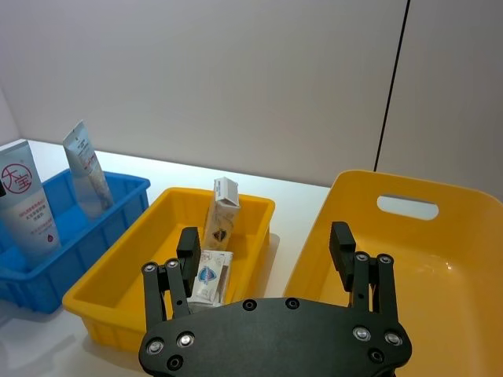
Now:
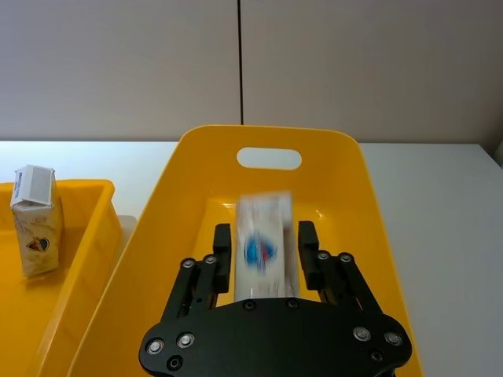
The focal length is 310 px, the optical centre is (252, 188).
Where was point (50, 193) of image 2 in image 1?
[238, 199]
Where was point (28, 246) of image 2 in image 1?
[213, 234]
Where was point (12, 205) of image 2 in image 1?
[217, 200]
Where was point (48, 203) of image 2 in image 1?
[237, 205]
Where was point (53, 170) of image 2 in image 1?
[237, 184]
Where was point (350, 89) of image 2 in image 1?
[491, 160]
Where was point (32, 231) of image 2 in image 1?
[221, 223]
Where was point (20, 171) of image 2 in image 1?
[219, 180]
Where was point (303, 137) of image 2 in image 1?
[445, 191]
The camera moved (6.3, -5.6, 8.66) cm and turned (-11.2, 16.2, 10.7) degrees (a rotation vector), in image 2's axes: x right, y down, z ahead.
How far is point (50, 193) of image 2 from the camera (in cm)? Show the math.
In image 1: (238, 199)
Lens distortion: small
Without the rotation = (238, 199) rotated by (11.2, -16.2, -10.7) degrees = (143, 148)
Disparity in x = 143 - 50 = 93 px
Pixels from centre = 143 - 252 = -109 px
Depth = (focal length × move right - pixels from centre × move ahead) / disparity = (310 × 6.3 - (-109) × 8.66) / 93 = (1953 - (-943.94)) / 93 = 2896.94 / 93 = 31.1 cm
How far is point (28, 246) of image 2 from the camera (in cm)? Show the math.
In image 1: (213, 234)
Lens distortion: small
Without the rotation = (213, 234) rotated by (11.2, -16.2, -10.7) degrees = (124, 190)
Disparity in x = 124 - 28 = 96 px
Pixels from centre = 124 - 252 = -128 px
Depth = (focal length × move right - pixels from centre × move ahead) / disparity = (310 × 6.3 - (-128) × 8.66) / 96 = (1953 - (-1108.48)) / 96 = 3061.48 / 96 = 31.9 cm
